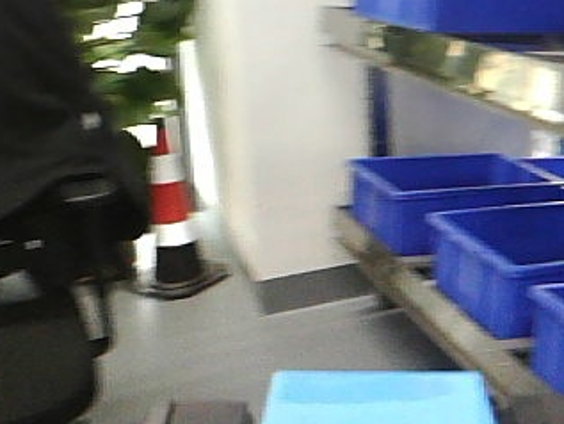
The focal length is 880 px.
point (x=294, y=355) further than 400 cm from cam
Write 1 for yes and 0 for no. 0
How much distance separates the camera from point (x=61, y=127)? Roughly 170.2 cm from the viewpoint.
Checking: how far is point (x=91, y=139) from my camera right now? It's roughly 169.0 cm from the lens.
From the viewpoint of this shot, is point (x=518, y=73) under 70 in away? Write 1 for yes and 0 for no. 1
